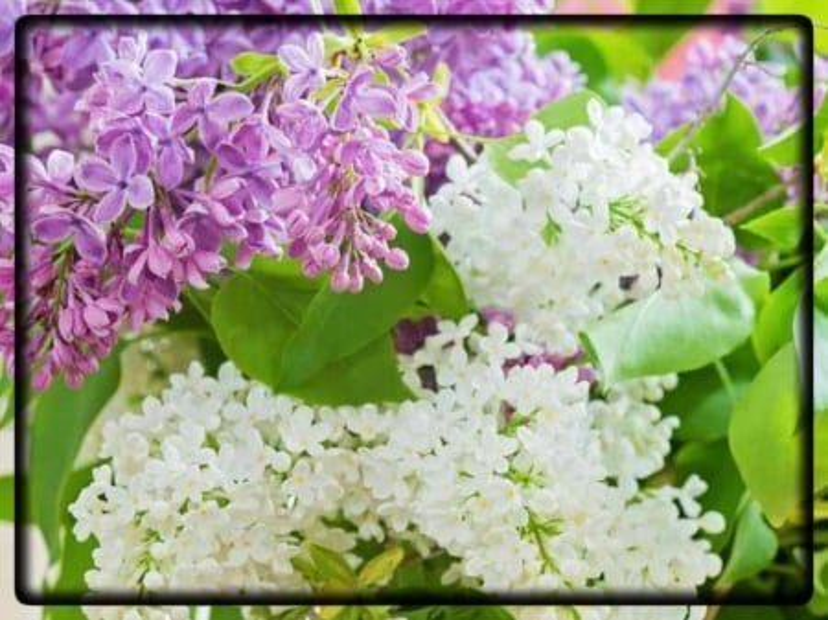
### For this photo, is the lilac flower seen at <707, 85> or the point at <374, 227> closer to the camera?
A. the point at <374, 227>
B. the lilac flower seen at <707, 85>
A.

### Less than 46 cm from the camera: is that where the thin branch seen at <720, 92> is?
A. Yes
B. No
B.

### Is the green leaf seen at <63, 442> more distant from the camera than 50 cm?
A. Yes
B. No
A.

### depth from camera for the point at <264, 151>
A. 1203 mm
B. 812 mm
B.

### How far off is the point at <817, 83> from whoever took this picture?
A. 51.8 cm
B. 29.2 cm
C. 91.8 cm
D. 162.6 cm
C.

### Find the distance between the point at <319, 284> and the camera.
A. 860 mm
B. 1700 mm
A.

